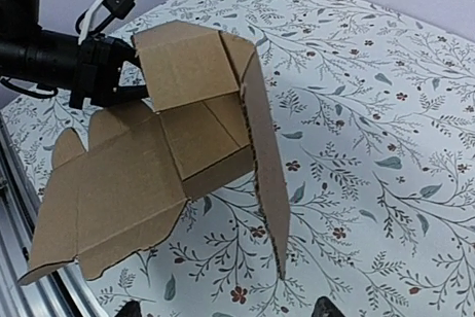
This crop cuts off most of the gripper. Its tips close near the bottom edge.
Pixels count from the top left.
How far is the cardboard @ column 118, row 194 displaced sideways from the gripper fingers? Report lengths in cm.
Looks like 8.0 centimeters to the left.

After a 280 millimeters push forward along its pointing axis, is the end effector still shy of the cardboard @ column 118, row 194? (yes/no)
no

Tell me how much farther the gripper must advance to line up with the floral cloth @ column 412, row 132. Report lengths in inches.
Around 12.4 inches forward.

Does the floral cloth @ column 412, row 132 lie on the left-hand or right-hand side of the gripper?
Right, that's it.

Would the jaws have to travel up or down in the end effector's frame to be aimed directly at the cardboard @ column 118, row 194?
It's down in the gripper's frame.

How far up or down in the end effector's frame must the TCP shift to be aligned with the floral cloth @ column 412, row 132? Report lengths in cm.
Move the gripper 8.2 centimeters down.

